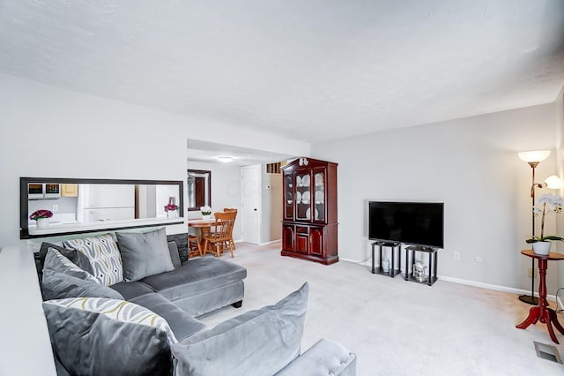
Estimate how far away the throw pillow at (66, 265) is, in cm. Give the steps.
Edges: (42, 270), (100, 282)
Actual size ≈ 39.2 cm
Size in pixels = √((100 - 42)² + (282 - 270)²) = 59 px
Focal length ≈ 270 px
Depth = focal length · actual size / size in pixels = 270 · 39.2 / 59 = 179.4 cm
